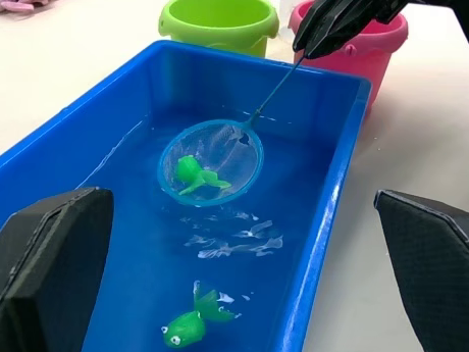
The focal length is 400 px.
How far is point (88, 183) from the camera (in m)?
0.33
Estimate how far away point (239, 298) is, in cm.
23.8
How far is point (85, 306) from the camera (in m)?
0.08
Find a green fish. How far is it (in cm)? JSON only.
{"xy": [186, 330], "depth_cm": 21.3}
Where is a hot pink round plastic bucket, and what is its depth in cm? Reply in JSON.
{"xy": [364, 57], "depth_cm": 32.1}
